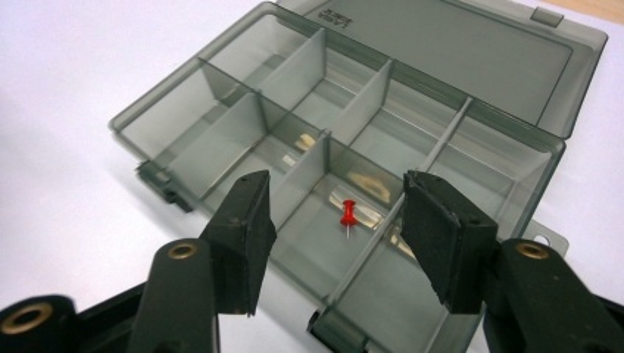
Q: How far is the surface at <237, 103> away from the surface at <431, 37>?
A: Around 16.6 cm.
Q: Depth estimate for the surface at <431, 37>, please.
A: Around 24.4 cm.
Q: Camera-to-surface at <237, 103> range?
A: Around 16.8 cm.
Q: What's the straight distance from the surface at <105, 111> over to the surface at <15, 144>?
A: Around 6.0 cm.
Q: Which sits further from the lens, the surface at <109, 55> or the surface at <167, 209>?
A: The surface at <109, 55>.
